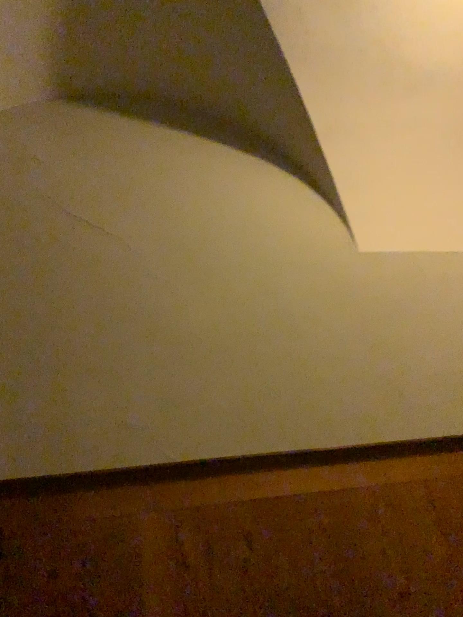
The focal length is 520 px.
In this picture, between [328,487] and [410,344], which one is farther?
[410,344]

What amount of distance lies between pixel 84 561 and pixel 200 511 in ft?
1.51

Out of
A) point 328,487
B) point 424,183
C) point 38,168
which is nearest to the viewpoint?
point 328,487

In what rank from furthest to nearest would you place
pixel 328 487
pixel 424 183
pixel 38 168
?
pixel 424 183 → pixel 38 168 → pixel 328 487

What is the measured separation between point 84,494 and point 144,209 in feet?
4.96

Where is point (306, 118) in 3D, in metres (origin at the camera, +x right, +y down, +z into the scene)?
(0.45, -1.09, 3.06)

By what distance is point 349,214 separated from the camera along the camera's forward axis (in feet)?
10.0

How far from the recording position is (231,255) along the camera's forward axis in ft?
9.14

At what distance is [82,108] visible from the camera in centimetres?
319

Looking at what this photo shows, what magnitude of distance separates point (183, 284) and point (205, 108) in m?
1.32

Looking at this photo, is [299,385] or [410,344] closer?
[299,385]

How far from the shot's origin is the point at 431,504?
7.32ft

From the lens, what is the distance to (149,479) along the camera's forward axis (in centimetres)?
206

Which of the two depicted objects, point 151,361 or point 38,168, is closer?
point 151,361

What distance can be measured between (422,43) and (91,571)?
3.23 meters

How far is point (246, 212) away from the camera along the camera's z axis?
297cm

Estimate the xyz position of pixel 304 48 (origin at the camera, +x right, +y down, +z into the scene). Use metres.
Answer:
(0.42, -1.44, 2.92)

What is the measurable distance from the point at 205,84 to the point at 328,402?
2067mm

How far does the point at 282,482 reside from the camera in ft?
7.10

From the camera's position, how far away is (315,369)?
251cm

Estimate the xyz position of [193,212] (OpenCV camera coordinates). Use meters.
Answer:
(-0.21, -0.51, 2.90)

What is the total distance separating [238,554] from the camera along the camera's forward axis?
1989mm

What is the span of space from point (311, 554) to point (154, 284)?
4.62ft
